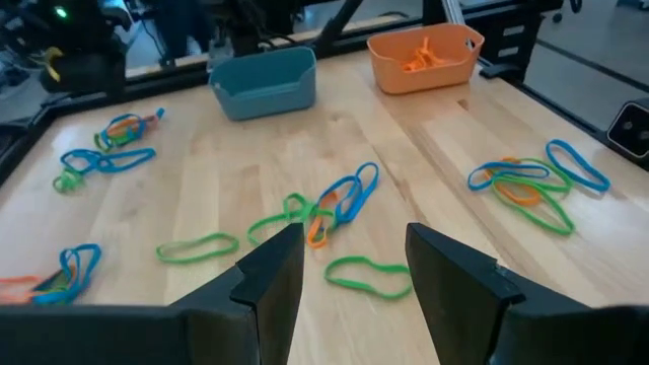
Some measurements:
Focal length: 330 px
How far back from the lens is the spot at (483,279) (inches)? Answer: 2.7
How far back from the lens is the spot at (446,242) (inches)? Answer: 3.5
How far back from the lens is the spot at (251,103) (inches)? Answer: 18.3
